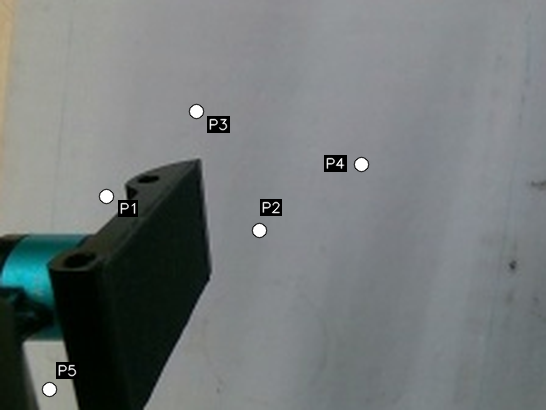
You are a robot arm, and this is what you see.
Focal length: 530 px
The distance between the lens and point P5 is 240 millimetres.
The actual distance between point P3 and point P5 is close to 132 millimetres.
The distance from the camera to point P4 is 199 millimetres.
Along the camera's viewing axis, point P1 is 225 millimetres out.
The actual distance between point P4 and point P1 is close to 104 millimetres.
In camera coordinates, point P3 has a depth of 213 millimetres.
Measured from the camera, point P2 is 211 millimetres away.
